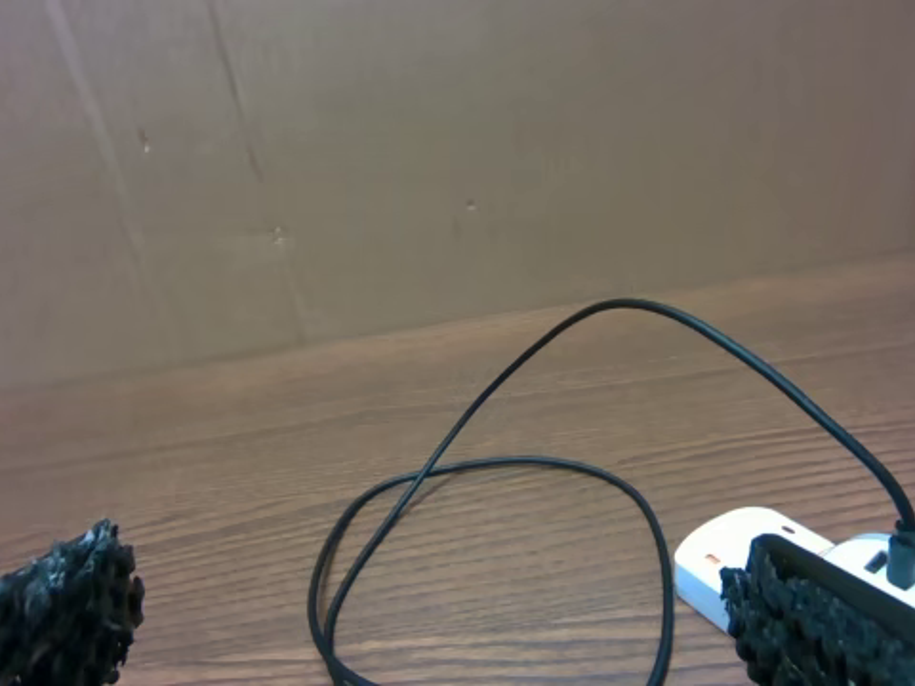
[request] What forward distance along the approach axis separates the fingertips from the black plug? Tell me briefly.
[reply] Looks like 9.7 cm.
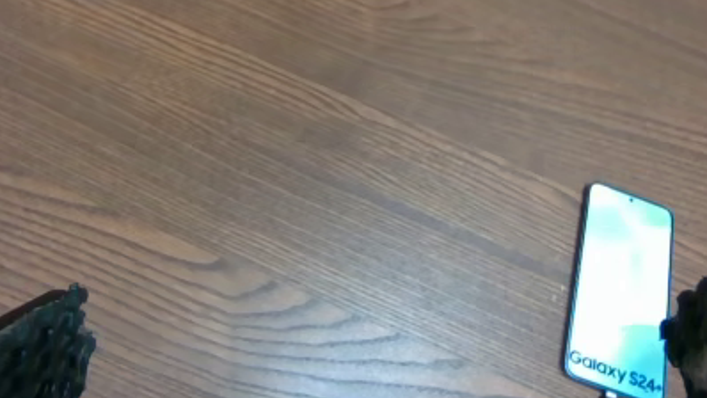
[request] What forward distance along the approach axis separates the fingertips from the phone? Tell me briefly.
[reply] Looks like 26.4 cm.
